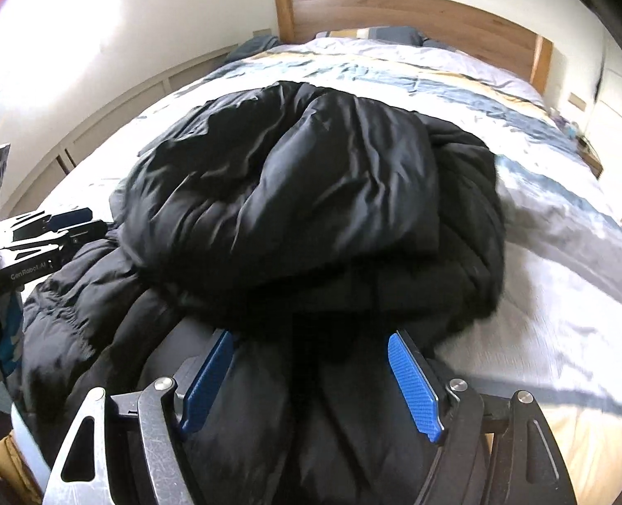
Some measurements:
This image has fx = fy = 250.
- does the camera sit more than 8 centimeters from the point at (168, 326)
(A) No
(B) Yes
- B
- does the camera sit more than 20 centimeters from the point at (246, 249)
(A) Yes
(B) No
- B
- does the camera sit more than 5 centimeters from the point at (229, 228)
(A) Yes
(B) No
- A
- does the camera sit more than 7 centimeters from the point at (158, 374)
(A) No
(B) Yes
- B
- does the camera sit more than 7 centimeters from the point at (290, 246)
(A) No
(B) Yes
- B
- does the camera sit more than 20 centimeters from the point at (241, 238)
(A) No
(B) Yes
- A
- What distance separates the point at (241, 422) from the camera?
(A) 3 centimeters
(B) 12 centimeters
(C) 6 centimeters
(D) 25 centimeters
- B
